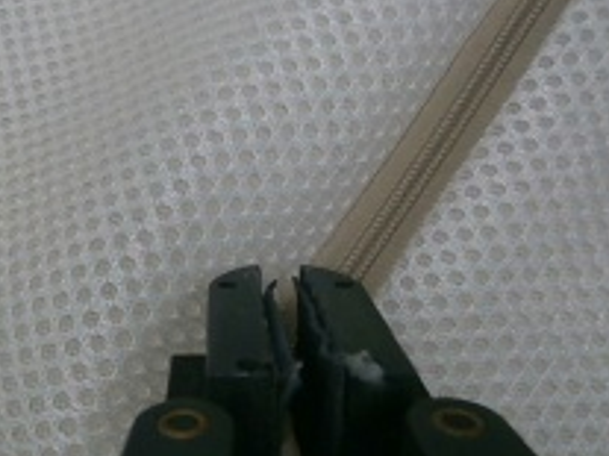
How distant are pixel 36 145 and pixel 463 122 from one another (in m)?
0.075

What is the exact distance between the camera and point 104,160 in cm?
10.8

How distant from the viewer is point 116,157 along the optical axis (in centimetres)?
10.7

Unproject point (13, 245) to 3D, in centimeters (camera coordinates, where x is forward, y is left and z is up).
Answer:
(10.2, 4.9, -0.3)

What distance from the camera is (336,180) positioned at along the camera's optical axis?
0.110 m

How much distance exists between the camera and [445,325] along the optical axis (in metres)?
0.101

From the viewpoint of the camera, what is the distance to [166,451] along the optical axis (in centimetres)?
6.2

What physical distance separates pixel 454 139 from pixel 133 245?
55 millimetres

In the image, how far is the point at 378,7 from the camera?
115mm

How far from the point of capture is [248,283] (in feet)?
0.309

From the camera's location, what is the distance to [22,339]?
0.093m

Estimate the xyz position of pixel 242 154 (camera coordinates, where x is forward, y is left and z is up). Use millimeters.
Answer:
(105, 10, 12)

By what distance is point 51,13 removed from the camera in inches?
5.10

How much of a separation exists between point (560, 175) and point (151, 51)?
75mm

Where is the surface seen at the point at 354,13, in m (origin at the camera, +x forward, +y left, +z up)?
(0.114, -0.008, 0.036)

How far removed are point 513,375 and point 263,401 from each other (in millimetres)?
45

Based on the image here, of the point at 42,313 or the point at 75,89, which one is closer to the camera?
the point at 42,313
